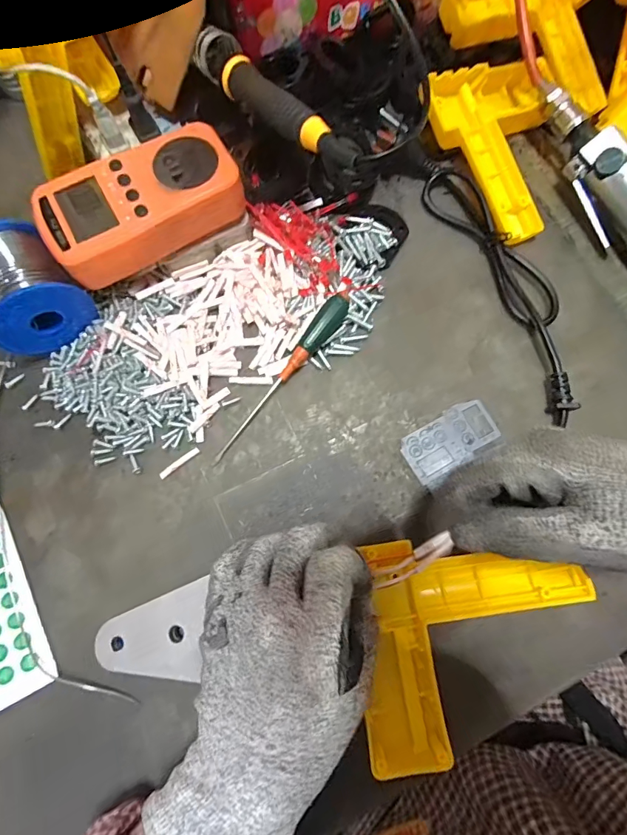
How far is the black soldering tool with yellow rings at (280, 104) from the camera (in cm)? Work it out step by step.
Edge pixels: (199, 32), (352, 170)
Actual size across the view ≈ 13.2 cm
Size in pixels = √((352 - 199)² + (170 - 32)²) = 206 px
Focal length ≈ 410 px
Distance from the camera = focal length × actual size / size in pixels = 410 × 13.2 / 206 = 26.3 cm
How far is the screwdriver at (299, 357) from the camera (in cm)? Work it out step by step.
Edge pixels: (336, 293), (218, 462)
Actual size across the view ≈ 14.4 cm
Size in pixels = √((336 - 218)² + (462 - 293)²) = 206 px
Distance from the camera = focal length × actual size / size in pixels = 410 × 14.4 / 206 = 28.7 cm
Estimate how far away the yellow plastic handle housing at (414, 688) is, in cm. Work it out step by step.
Edge pixels: (403, 539), (403, 778)
Actual size across the view ≈ 14.1 cm
Size in pixels = 778 - 539 = 239 px
Distance from the camera = focal length × actual size / size in pixels = 410 × 14.1 / 239 = 24.2 cm
